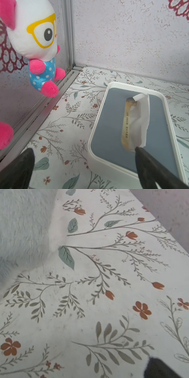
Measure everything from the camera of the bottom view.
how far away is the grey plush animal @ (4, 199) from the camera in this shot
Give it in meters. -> around 0.169 m
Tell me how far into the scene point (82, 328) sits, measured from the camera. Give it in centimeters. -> around 21.7 cm
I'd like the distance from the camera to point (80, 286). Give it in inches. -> around 9.6 in
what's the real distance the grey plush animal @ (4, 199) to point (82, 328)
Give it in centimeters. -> around 12.3 cm
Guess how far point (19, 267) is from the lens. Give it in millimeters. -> around 208 mm
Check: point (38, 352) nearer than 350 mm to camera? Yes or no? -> yes
